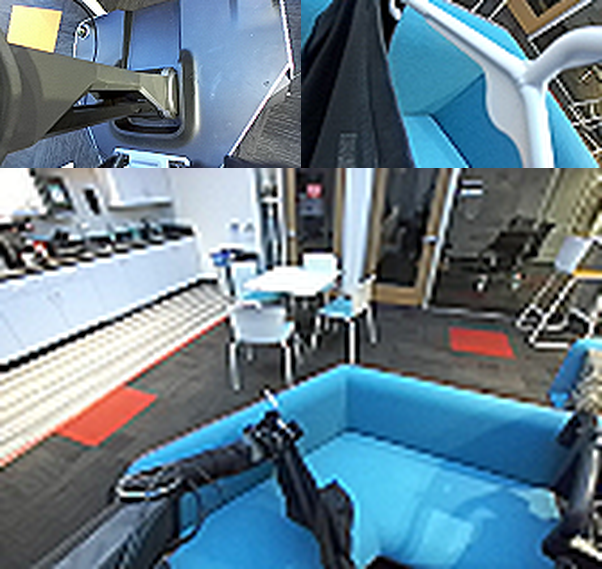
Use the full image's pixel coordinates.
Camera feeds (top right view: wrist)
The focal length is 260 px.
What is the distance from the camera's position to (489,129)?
2.568 ft

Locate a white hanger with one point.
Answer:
(526, 87)

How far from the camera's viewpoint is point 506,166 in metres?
0.78

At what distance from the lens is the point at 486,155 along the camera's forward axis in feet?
2.62

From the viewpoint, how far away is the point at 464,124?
81.1 cm

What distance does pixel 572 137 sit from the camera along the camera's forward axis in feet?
2.44

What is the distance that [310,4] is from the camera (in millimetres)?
388

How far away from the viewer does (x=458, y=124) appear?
82.0 centimetres

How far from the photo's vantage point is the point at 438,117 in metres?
0.84

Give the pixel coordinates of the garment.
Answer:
[333, 129]
